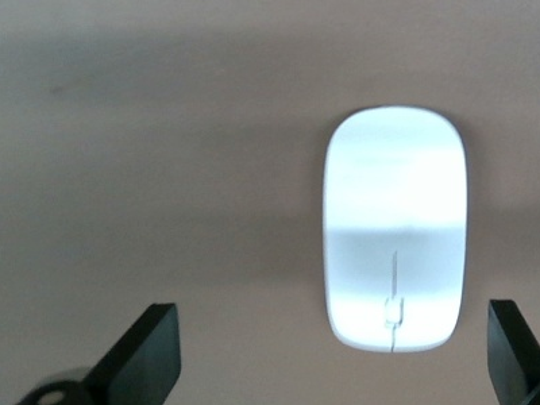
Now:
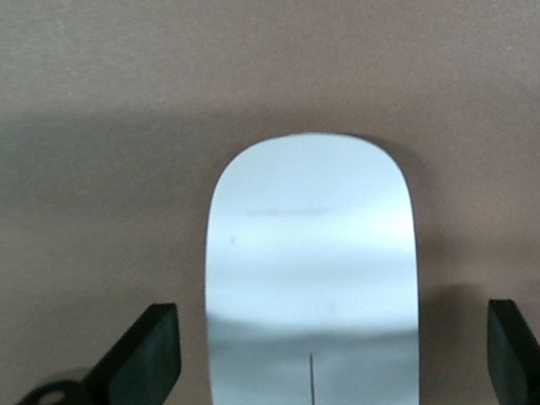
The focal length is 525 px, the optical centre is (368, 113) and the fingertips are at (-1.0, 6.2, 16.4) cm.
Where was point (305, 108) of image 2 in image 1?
[392, 83]
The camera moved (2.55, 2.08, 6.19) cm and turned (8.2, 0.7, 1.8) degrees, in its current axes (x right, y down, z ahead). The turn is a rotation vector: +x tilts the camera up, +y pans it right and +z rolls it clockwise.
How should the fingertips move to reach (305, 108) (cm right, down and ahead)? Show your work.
Match in image 1: (392, 83)
Lens distortion: small
Corrected for the turn = (392, 83) rotated by (-8.2, -0.7, -1.8) degrees = (386, 158)
Disparity in x = 386 - 305 = 81 px
Pixels from centre = 386 - 368 = 18 px
Depth = (focal length · move right - pixels from centre · move ahead) / disparity = (525 · 2.55 - 18 · 6.19) / 81 = (1338.75 - 111.42) / 81 = 1227.33 / 81 = 15.2 cm
Right of the camera = (x - centre x) · depth / focal length = (305 - 368) · 15.2 / 525 = -1.8 cm
Down from the camera = (y - centre y) · depth / focal length = (108 - 113) · 15.2 / 525 = -0.1 cm
From the fingertips = (right, down, depth) - fingertips = (-1.8, -0.1, 15.2) - (-1.0, 6.2, 16.4) = (-0.8, -6.3, -1.2) cm
Between the fingers? no
